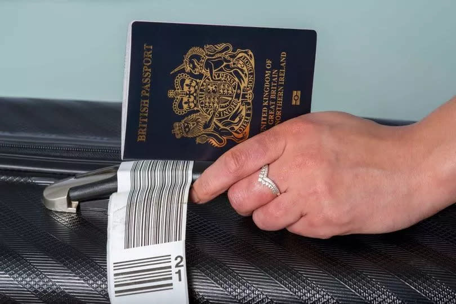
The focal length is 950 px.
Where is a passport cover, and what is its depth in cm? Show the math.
Position in the image: (211, 87)
Edge pixels: (123, 108), (314, 60)
Size in pixels = sqrt((314 - 123)^2 + (108 - 60)^2) = 197 px
Real size ≈ 12.9 cm
Distance from the camera = focal length * real size / size in pixels = 950 * 12.9 / 197 = 62.2 cm
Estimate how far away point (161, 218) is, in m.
0.599
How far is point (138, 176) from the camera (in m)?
0.624
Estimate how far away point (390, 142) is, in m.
0.631
